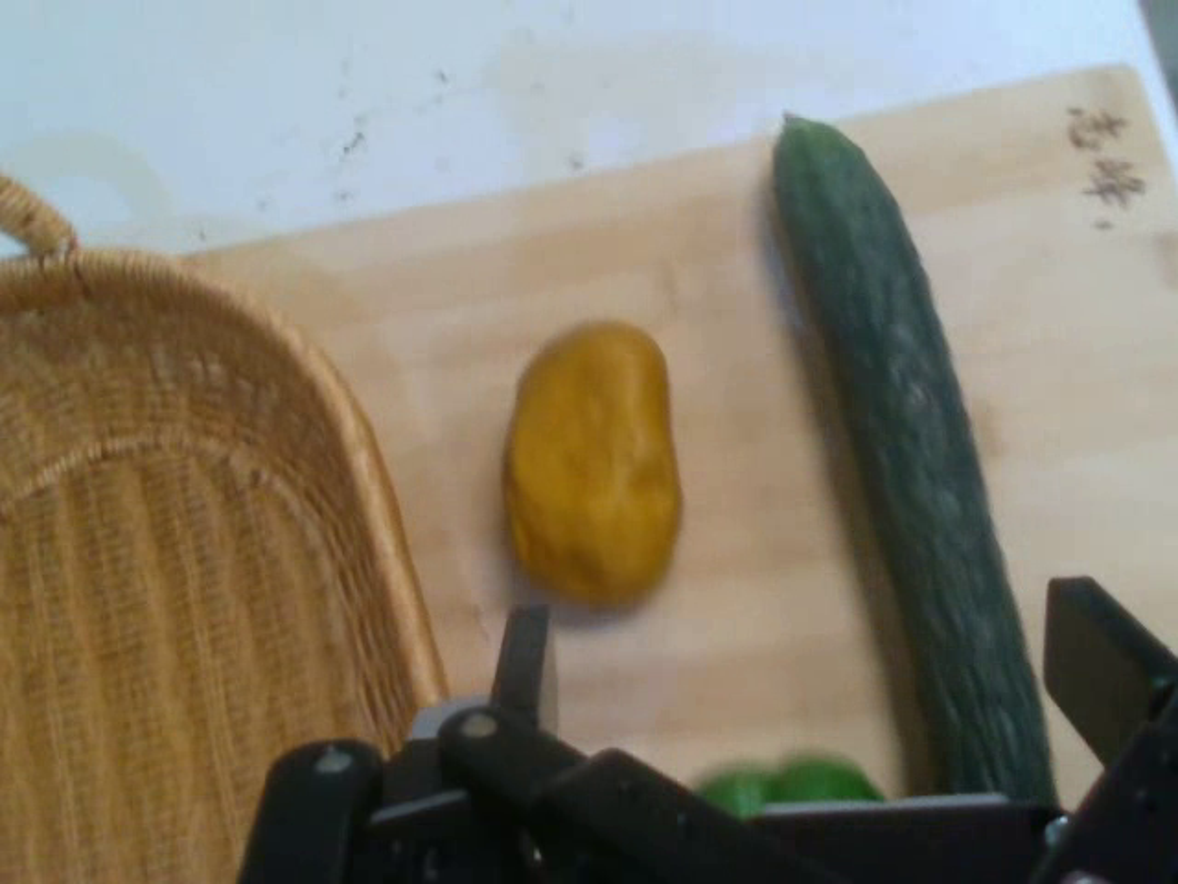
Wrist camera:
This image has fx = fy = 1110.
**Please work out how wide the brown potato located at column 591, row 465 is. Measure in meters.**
0.057m.

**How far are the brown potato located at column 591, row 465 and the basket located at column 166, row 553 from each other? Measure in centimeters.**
17.3cm.

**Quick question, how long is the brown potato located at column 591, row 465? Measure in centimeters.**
9.6cm.

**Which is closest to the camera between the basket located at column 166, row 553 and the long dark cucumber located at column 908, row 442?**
The long dark cucumber.

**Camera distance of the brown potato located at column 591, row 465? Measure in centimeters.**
35.5cm.

